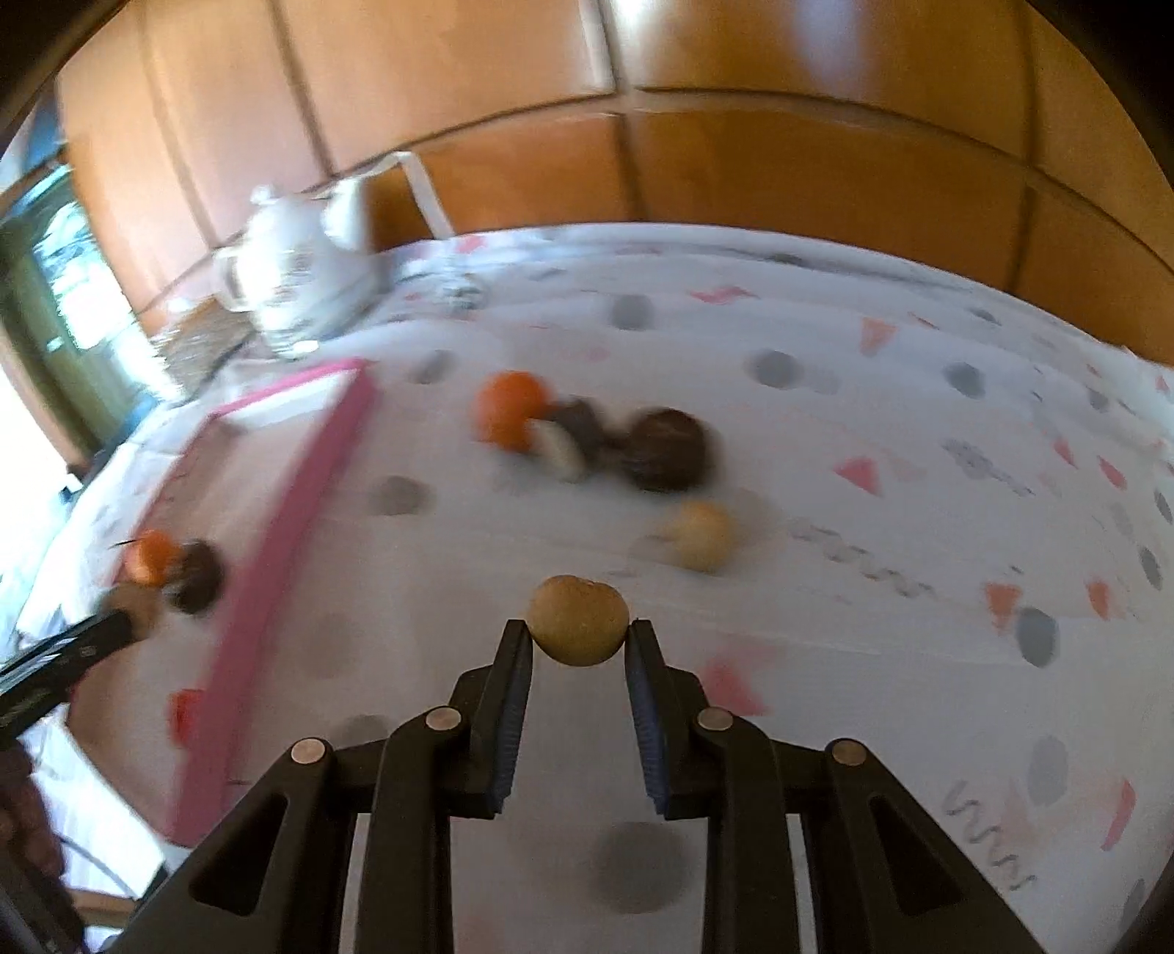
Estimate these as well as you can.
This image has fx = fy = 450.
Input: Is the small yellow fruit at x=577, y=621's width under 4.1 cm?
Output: Yep
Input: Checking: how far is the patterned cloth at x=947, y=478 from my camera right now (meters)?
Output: Around 0.170 m
